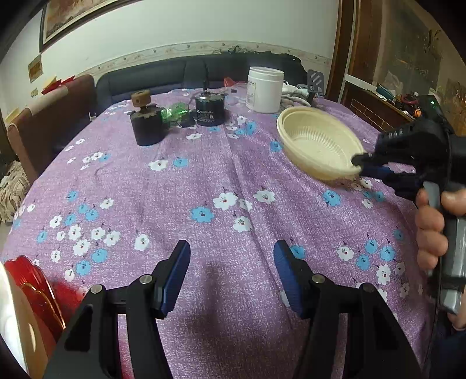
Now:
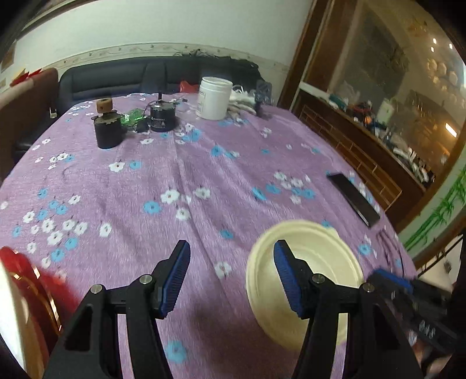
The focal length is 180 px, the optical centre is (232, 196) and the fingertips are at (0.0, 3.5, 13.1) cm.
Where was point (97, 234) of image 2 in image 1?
[132, 247]
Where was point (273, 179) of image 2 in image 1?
[342, 179]
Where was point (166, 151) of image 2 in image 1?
[218, 146]
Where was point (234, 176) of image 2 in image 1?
[300, 175]
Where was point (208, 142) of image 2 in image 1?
[265, 136]
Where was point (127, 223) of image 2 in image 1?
[170, 234]
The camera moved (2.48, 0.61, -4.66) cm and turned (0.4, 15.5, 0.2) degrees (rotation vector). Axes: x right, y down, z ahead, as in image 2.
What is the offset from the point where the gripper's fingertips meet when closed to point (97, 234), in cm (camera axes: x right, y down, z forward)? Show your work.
Match in image 1: (132, 247)
Lens distortion: too large to triangulate
Estimated depth ≈ 16.9 cm
Right of the camera ≈ -16.4 cm
Down from the camera ≈ 4.6 cm
Offset = (right, down, depth) - fingertips = (-16.4, 4.6, 16.9) - (0.0, 3.5, 13.1) = (-16.4, 1.1, 3.8) cm
If I closed now, would that point be between the fingertips? no
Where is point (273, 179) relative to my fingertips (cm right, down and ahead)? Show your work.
Match in image 1: (342, 179)
Lens distortion: too large to triangulate
Estimated depth ≈ 32.4 cm
Right of the camera ≈ 7.5 cm
Down from the camera ≈ -3.2 cm
Offset = (right, down, depth) - fingertips = (7.5, -3.2, 32.4) - (0.0, 3.5, 13.1) = (7.5, -6.7, 19.3) cm
If I closed now, would that point be between the fingertips? no
